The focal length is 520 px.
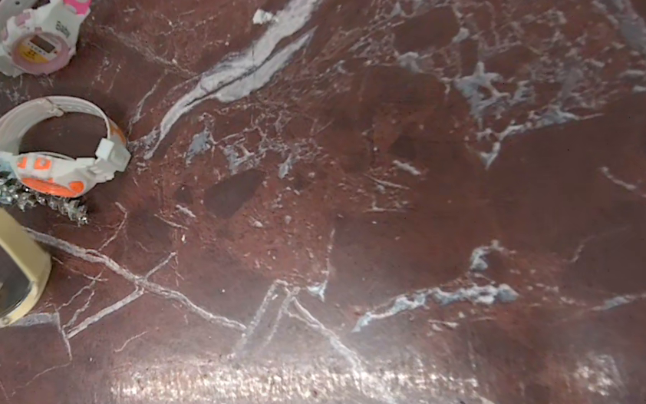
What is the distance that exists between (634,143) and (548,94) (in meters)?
0.028

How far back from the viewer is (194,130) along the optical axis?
22.4 cm

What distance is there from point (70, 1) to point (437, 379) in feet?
0.687

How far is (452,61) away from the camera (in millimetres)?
207

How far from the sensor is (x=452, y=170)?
0.686 ft

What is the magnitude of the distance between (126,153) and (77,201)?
0.037 m

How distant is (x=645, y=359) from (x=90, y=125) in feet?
0.753

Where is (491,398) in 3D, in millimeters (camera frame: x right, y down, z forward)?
(57, 66, 213)

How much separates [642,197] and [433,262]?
0.212ft

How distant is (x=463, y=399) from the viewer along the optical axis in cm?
21.4

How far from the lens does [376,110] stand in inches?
8.33

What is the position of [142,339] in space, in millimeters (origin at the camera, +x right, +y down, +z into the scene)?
(-86, 61, 234)

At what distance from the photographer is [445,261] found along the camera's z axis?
8.33 inches

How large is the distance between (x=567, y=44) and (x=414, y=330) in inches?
4.17

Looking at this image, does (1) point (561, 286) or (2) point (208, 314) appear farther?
(2) point (208, 314)

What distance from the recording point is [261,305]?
0.224 metres

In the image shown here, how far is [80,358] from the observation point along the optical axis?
241 mm

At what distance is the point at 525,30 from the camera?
7.98 inches

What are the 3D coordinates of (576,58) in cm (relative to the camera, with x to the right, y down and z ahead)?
(7.9, -4.5, 20.1)

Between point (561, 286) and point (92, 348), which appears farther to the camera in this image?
point (92, 348)

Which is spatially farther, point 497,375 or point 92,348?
point 92,348
